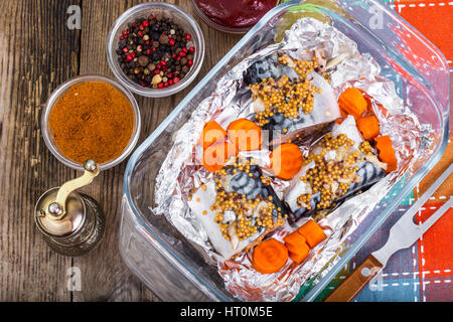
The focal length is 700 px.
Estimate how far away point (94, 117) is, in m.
0.62
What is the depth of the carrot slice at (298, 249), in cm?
60.2
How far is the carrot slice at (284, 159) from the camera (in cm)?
61.2
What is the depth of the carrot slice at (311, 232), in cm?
60.2
